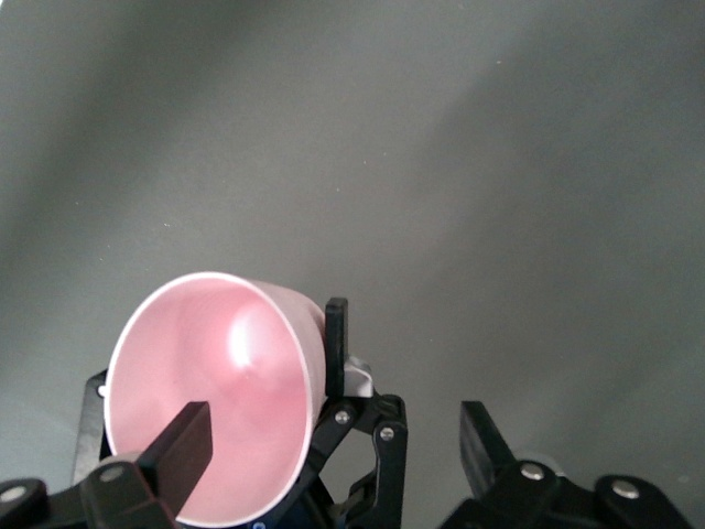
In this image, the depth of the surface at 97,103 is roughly 45.2 centimeters.
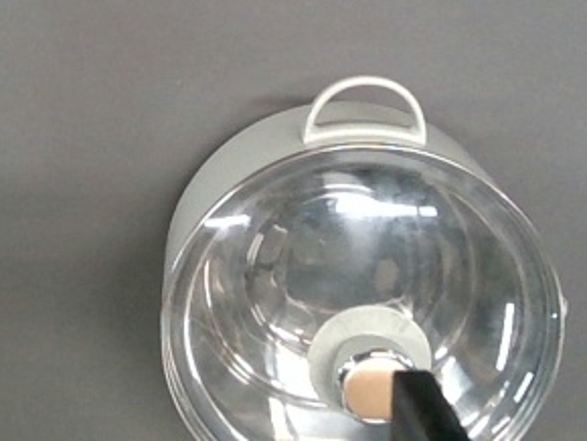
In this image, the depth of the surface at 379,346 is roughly 43.5 centimeters.
